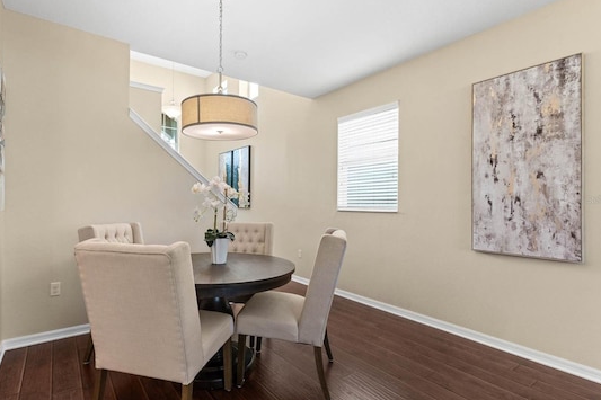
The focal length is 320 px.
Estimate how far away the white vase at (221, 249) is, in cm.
244.3
